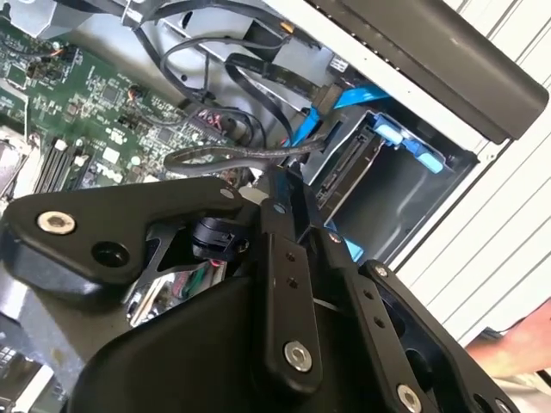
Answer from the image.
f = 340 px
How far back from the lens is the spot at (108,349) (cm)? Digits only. 5.8
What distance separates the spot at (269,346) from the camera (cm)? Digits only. 6.5
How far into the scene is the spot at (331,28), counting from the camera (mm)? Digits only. 159
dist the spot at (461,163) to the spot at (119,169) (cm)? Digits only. 29.7
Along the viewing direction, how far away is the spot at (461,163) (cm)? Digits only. 19.6
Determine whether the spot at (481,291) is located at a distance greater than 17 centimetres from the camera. yes
